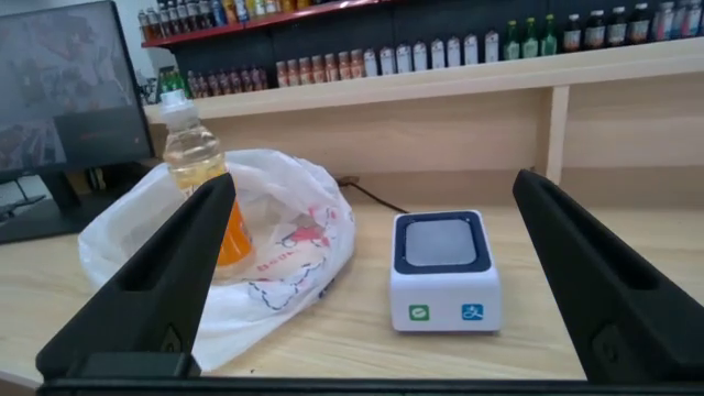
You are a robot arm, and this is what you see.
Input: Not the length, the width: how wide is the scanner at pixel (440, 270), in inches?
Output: Somewhere near 3.6 in.
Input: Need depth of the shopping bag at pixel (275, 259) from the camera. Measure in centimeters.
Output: It's about 48.4 cm away.
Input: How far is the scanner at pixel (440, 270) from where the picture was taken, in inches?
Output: Approximately 12.8 in.
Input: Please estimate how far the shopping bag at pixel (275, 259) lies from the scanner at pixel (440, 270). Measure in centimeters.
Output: 24.2 cm
